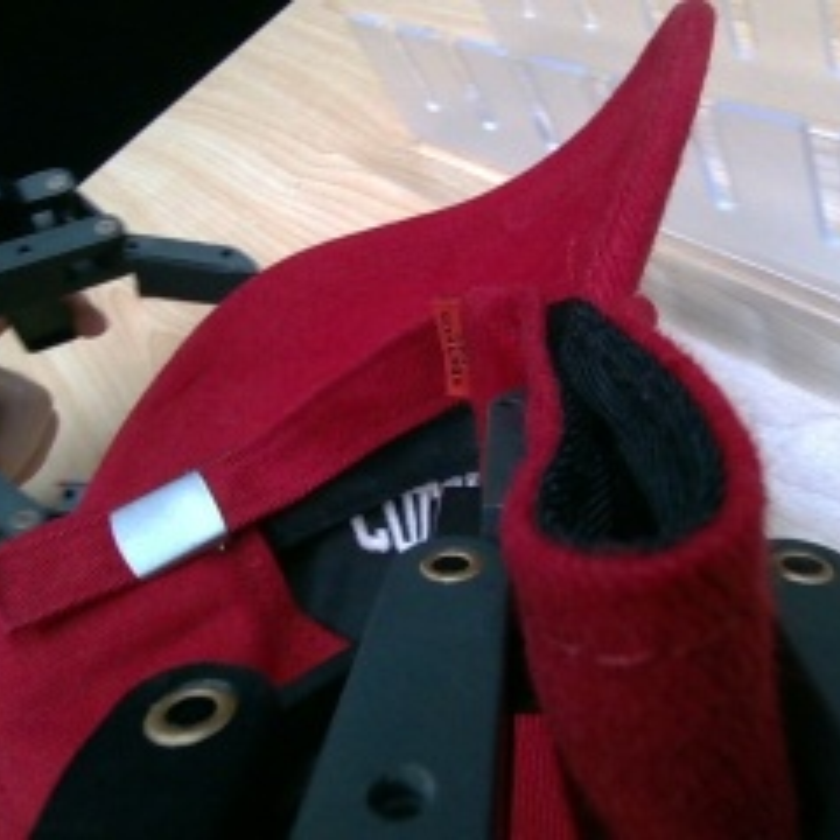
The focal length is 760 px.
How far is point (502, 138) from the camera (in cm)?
31.1
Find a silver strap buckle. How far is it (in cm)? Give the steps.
Pixel: (166, 523)
Edge pixels: (121, 548), (215, 502)
Size in the image = √((215 − 121)² + (548 − 502)²) = 105 px
Physical size ≈ 2.3 cm
Distance = focal length × physical size ÷ size in the image = 760 × 2.3 ÷ 105 = 16.6 cm
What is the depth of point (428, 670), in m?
0.064
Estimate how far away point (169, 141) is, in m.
0.469
